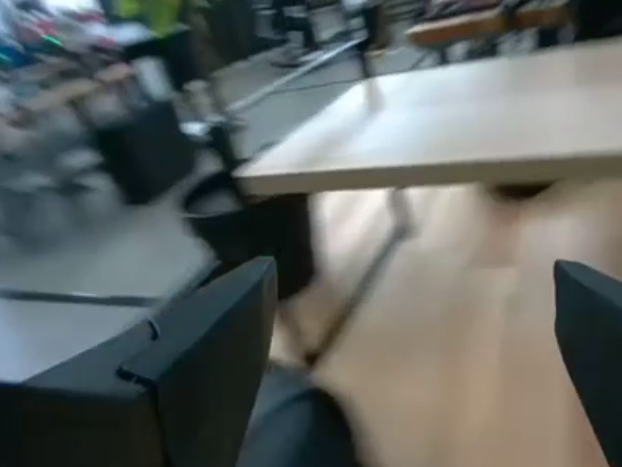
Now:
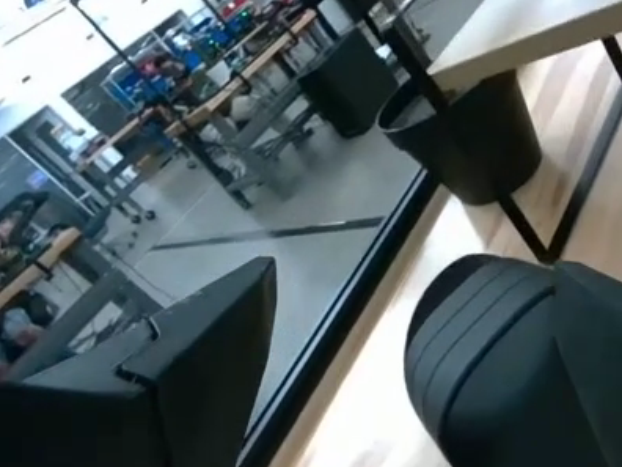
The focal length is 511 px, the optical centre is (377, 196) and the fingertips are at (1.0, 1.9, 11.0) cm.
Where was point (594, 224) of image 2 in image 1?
[351, 340]
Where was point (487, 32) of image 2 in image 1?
[298, 155]
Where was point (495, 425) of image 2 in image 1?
out of view
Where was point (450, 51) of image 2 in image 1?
[263, 161]
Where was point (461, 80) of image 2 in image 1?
[266, 189]
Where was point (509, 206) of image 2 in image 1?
[283, 311]
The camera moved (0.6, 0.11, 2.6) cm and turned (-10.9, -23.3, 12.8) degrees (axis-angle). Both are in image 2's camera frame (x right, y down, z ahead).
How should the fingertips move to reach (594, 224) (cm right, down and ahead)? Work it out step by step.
In image 1: (351, 340)
Lens distortion: small
Corrected for the turn = (351, 340) rotated by (10.9, 23.3, -12.8) degrees = (587, 224)
Shift in x = 587 - 594 = -7 px, too small to triangulate
Depth by eye ~ 32.5 cm
Right of the camera = (x - centre x) * depth / focal length = (594 - 377) * 32.5 / 511 = 13.8 cm
Down from the camera = (y - centre y) * depth / focal length = (224 - 196) * 32.5 / 511 = 1.8 cm
Offset = (right, down, depth) - fingertips = (13.8, 1.8, 32.5) - (1.0, 1.9, 11.0) = (12.8, -0.1, 21.5) cm
Would closing now pinch that exact spot? no
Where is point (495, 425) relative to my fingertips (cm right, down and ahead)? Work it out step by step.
In image 1: out of view, so can't triangulate
Depth by eye ~ 18.8 cm
Right of the camera = (x - centre x) * depth / focal length = (495 - 377) * 18.8 / 511 = 4.3 cm
Down from the camera = (y - centre y) * depth / focal length = (425 - 196) * 18.8 / 511 = 8.4 cm
Offset = (right, down, depth) - fingertips = (4.3, 8.4, 18.8) - (1.0, 1.9, 11.0) = (3.3, 6.5, 7.8) cm
Would closing now pinch that exact spot? no
